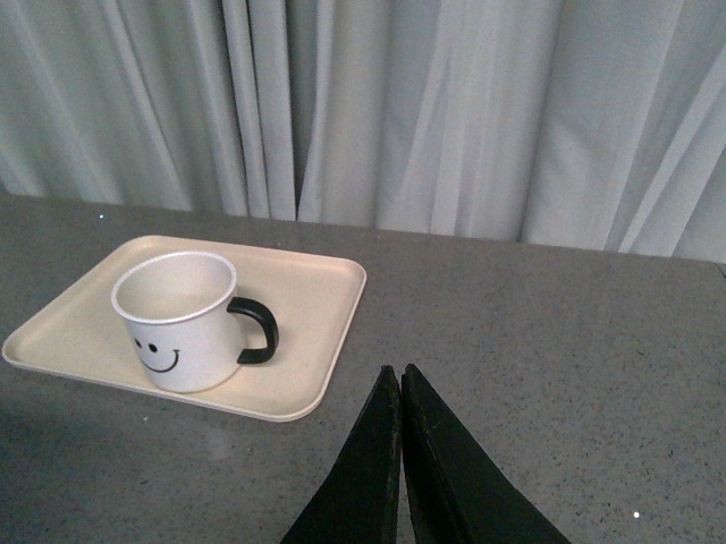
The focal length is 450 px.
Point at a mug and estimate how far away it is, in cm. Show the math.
Position in the image: (177, 305)
Edges: (165, 255), (226, 379)
Apparent size = √((226 − 165)² + (379 − 255)²) = 138 px
Actual size ≈ 11.7 cm
Depth = focal length × actual size ÷ apparent size = 450 × 11.7 ÷ 138 = 38.2 cm
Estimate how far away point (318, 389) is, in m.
0.38
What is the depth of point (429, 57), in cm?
44.4
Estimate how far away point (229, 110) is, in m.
0.55
